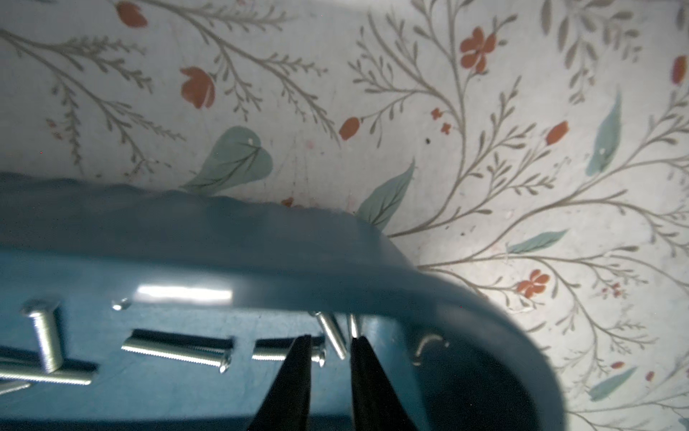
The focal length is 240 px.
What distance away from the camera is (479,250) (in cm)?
11.3

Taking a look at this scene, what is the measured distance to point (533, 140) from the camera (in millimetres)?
100

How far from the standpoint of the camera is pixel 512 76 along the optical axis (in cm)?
9.2

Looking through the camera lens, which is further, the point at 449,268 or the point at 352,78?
the point at 449,268

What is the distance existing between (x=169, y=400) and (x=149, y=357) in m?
0.027

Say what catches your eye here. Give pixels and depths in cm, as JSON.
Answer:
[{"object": "thin silvery metal screws", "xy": [179, 353], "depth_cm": 10.8}]

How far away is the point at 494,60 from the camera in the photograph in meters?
0.090

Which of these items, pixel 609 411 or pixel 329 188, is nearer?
pixel 329 188

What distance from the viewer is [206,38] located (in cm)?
7.8

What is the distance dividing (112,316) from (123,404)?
0.050 meters

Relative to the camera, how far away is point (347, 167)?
95mm

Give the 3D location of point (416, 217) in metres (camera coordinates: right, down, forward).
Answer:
(0.035, 0.003, 0.105)

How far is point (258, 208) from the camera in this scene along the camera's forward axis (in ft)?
0.302

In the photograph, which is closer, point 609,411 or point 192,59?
point 192,59

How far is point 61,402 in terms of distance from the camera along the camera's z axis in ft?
0.369

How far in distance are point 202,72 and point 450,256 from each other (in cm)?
12.1

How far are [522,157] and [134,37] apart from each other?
0.148 meters

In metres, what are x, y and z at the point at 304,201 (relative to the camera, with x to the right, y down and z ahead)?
(-0.012, -0.004, 0.098)
